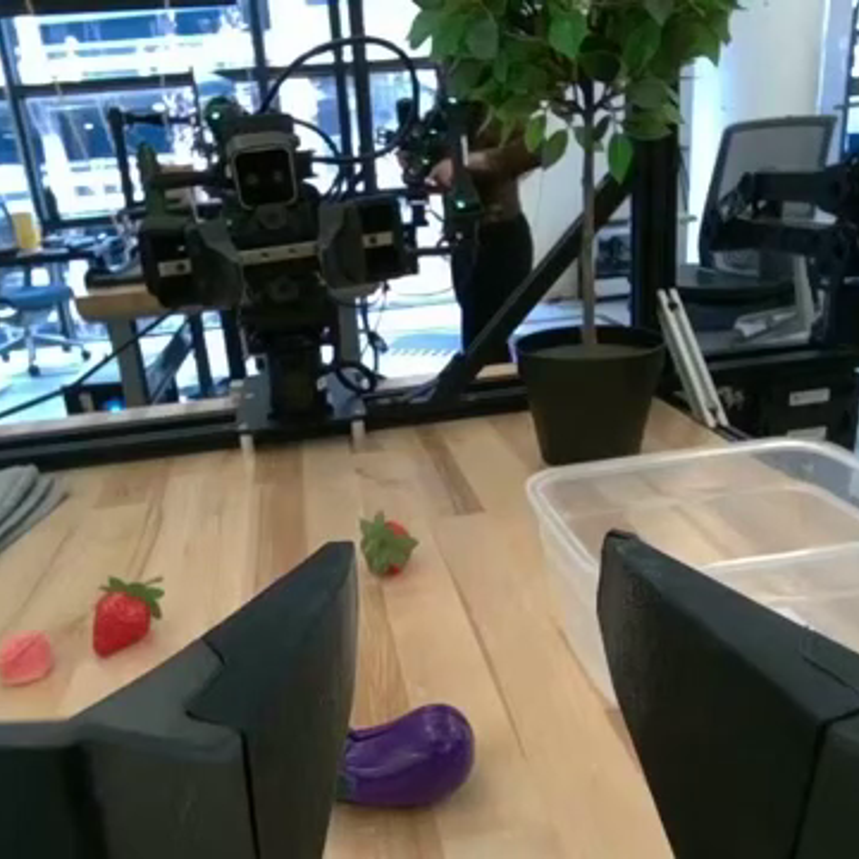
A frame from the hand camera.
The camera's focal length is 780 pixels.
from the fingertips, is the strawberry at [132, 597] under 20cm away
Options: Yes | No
No
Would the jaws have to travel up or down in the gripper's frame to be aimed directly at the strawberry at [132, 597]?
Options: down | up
down
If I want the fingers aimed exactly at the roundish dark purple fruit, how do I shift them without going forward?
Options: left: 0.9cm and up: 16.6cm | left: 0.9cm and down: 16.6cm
left: 0.9cm and down: 16.6cm
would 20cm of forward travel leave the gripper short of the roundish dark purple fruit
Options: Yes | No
No
